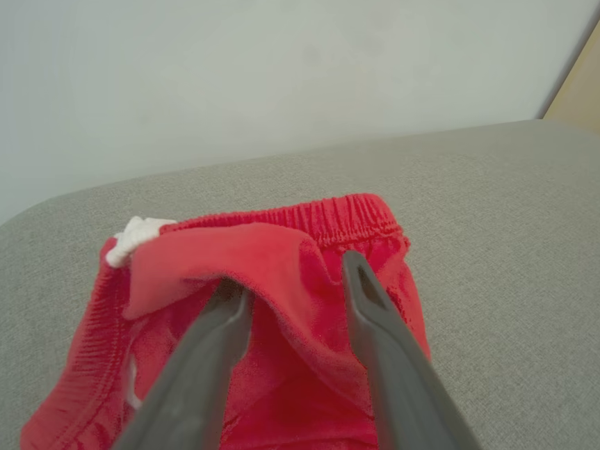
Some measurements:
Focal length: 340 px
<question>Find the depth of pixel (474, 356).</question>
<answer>18.2 cm.</answer>
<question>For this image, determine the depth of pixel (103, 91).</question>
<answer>39.0 cm.</answer>
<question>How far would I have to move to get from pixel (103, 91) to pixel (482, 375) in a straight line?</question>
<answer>44.9 cm.</answer>
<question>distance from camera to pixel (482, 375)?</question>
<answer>17.4 cm.</answer>
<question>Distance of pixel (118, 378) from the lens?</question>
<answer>12.0 cm.</answer>
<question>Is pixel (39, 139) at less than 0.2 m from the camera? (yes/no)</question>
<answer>No.</answer>
